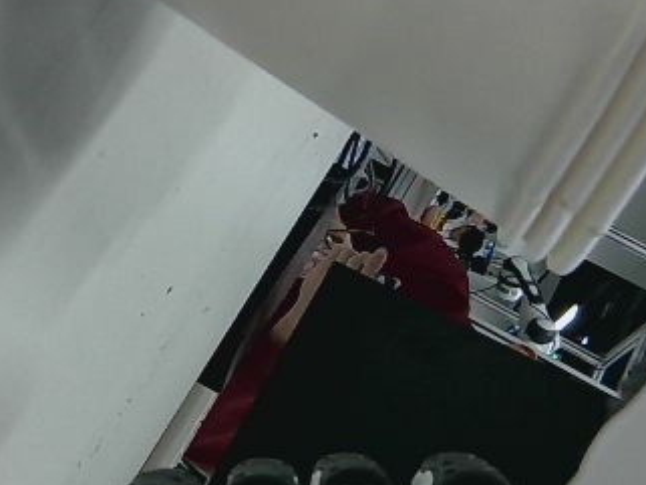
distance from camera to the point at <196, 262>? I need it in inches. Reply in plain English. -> From the viewpoint of this photo, the point at <196, 262> is 16.3 in away.
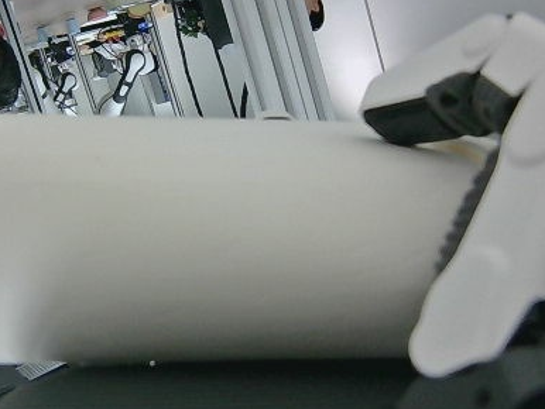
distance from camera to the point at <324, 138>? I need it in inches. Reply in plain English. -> From the viewpoint of this photo, the point at <324, 138> is 4.8 in away.
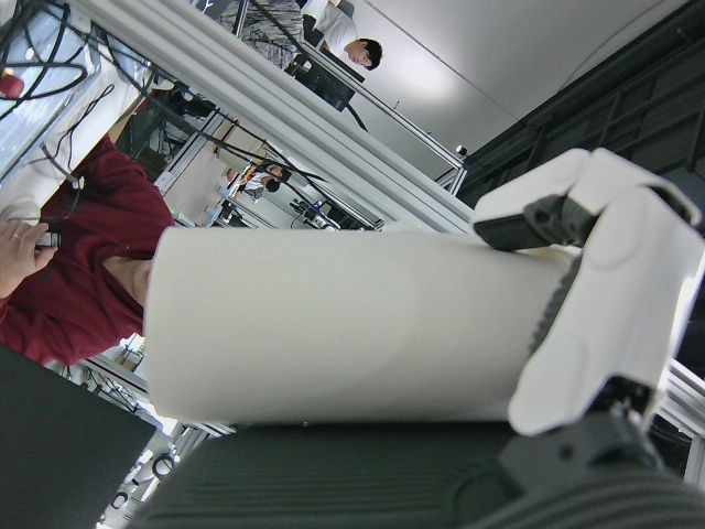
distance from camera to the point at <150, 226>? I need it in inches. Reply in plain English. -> From the viewpoint of this photo, the point at <150, 226> is 50.9 in away.
